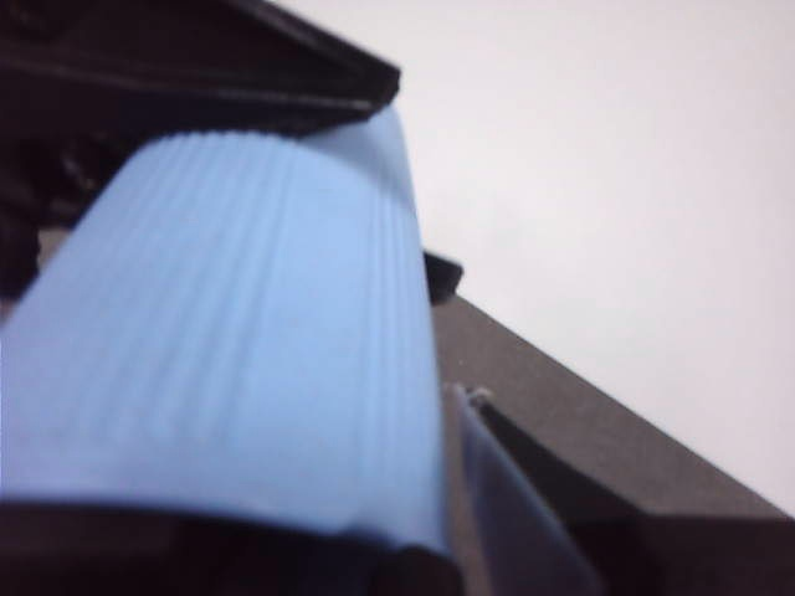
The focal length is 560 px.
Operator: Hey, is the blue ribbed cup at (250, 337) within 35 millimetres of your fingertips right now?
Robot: No
